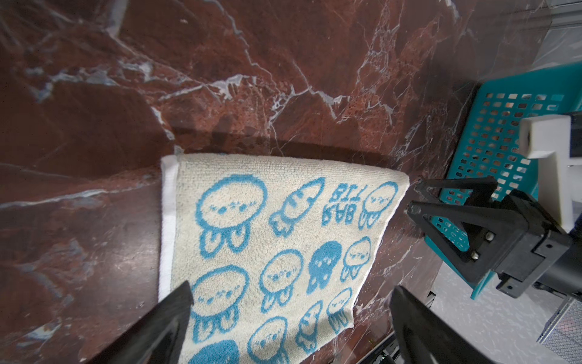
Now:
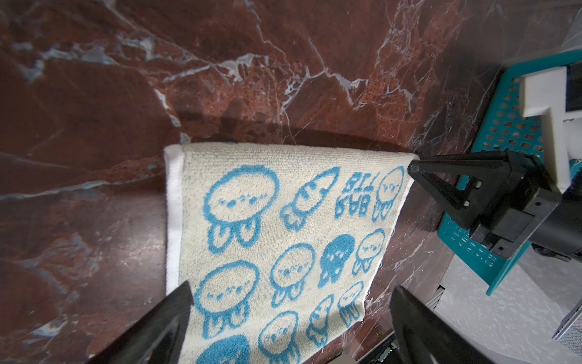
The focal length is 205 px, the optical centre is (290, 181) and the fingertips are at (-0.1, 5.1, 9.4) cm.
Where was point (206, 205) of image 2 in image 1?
[198, 211]
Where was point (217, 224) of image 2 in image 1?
[209, 230]
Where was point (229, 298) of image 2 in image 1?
[220, 302]
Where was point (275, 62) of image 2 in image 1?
[262, 81]
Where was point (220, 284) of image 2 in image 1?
[211, 289]
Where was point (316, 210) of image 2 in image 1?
[303, 218]
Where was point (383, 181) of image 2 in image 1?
[372, 194]
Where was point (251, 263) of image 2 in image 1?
[241, 268]
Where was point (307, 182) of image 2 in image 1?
[294, 191]
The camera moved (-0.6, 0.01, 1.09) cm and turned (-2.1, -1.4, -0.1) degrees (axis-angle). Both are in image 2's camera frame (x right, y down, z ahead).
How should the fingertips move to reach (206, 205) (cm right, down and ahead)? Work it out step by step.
In image 1: (198, 211)
Lens distortion: small
Corrected for the turn = (198, 211) rotated by (2.1, 1.4, 0.1) degrees = (204, 203)
Parallax in x = 204 - 206 = -2 px, too small to triangulate
Depth by eye ≈ 12.1 cm
Right of the camera = (x - centre x) * depth / focal length = (206 - 290) * 12.1 / 205 = -5.0 cm
Down from the camera = (y - centre y) * depth / focal length = (205 - 181) * 12.1 / 205 = 1.4 cm
From the fingertips = (right, down, depth) - fingertips = (-5.0, 1.4, 12.1) - (-0.1, 5.1, 9.4) = (-4.9, -3.7, 2.7) cm
If I closed now, would that point be between the fingertips? no
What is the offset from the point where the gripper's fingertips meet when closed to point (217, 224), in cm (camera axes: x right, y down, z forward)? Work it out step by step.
In image 1: (209, 230)
Lens distortion: small
Corrected for the turn = (209, 230) rotated by (2.1, 1.4, 0.1) degrees = (215, 222)
Parallax in x = 215 - 217 = -2 px, too small to triangulate
Depth by eye ≈ 13.1 cm
Right of the camera ≈ -4.6 cm
Down from the camera ≈ 2.6 cm
From the fingertips = (right, down, depth) - fingertips = (-4.6, 2.6, 13.1) - (-0.1, 5.1, 9.4) = (-4.5, -2.5, 3.7) cm
If I closed now, would that point be between the fingertips? no
